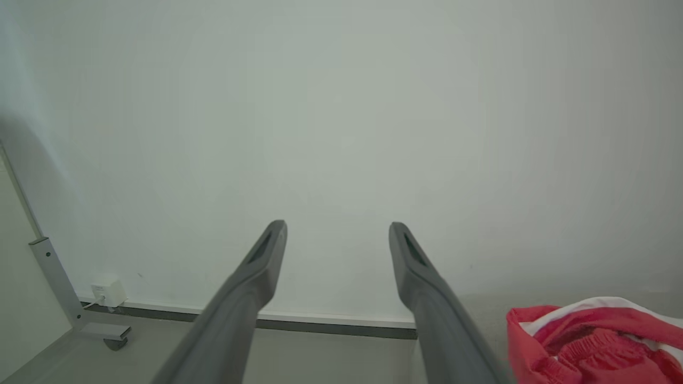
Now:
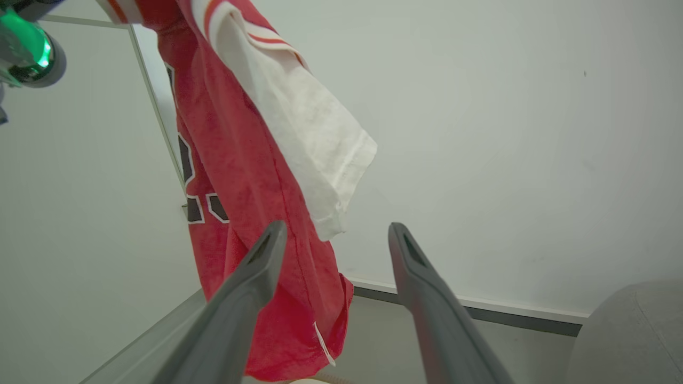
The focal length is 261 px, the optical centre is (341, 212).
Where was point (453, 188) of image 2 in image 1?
[320, 223]
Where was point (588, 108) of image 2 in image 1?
[414, 163]
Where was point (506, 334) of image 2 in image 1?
[370, 350]
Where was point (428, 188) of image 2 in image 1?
[299, 222]
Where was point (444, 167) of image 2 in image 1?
[311, 204]
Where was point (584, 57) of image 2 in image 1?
[408, 125]
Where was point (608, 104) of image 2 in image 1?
[427, 162]
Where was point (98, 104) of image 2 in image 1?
out of view
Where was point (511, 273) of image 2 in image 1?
[371, 296]
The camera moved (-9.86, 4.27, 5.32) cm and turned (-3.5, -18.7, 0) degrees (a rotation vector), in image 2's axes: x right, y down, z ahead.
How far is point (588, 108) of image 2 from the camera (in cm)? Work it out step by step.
Match in image 1: (414, 163)
Lens distortion: too large to triangulate
Estimated depth ≈ 44.4 cm
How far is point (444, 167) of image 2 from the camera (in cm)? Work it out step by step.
Match in image 1: (311, 204)
Lens distortion: small
Corrected for the turn = (311, 204) rotated by (3.5, 18.7, 0) degrees = (397, 188)
Parallax in x = 397 - 444 = -47 px
Pixels from centre = 397 - 341 = 56 px
Depth = (focal length * move right - pixels from centre * move ahead) / parallax = (261 * (-9.86) - 56 * 5.32) / (-47) = (-2573.46 - 297.92) / (-47) = -2871.38 / (-47) = 61.1 cm
